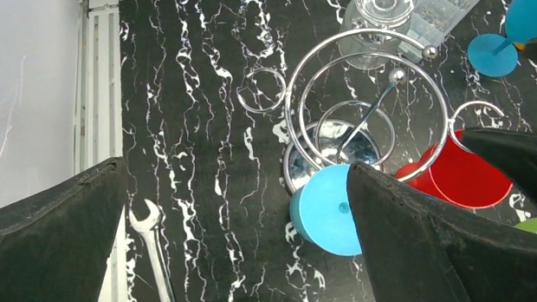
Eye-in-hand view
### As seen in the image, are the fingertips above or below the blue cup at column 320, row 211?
Above.

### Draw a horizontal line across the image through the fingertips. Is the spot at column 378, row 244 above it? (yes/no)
No.

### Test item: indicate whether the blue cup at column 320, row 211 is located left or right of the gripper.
right

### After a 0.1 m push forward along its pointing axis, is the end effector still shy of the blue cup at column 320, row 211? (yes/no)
No.

